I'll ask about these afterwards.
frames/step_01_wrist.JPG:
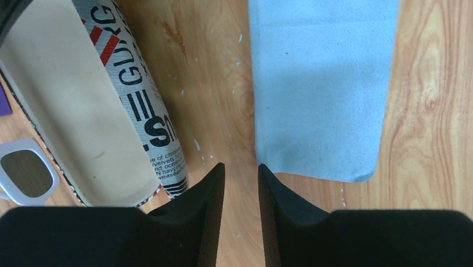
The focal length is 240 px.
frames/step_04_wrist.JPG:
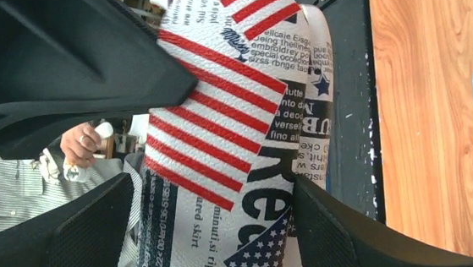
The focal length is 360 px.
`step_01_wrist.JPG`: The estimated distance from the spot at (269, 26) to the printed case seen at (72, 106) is 14.4 cm.
